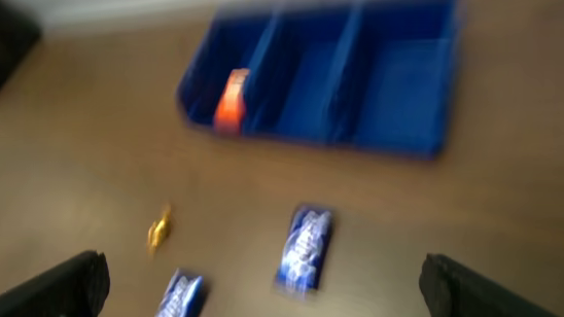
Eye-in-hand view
[INFO] required lateral move for the tray at pixel column 382, row 143: Right
[INFO] approach-axis distance from the jaw tips to the tray at pixel column 382, row 143: 218 mm
